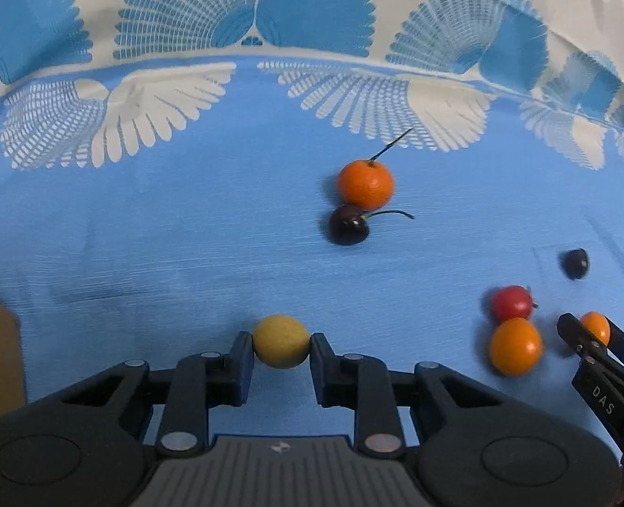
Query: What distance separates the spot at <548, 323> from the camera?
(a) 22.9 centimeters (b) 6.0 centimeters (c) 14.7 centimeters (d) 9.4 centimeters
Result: (a) 22.9 centimeters
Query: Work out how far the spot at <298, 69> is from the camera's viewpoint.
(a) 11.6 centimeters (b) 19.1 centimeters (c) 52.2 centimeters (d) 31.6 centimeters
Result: (d) 31.6 centimeters
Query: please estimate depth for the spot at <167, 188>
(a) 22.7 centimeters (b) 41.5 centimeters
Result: (a) 22.7 centimeters
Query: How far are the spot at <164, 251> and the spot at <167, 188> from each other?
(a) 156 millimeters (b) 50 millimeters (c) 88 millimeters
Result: (b) 50 millimeters
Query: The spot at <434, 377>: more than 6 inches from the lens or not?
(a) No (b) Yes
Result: (a) No
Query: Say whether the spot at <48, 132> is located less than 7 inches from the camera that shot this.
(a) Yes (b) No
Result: (b) No
